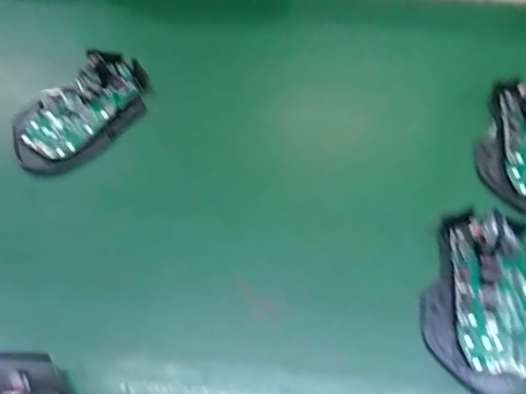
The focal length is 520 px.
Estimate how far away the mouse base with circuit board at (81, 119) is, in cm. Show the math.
Endpoints: (22, 167), (138, 62)
True size ~ 12.1 cm
Apparent size = sqrt((138 - 22)**2 + (167 - 62)**2) = 156 px
Depth = focal length * true size / apparent size = 520 * 12.1 / 156 = 40.3 cm
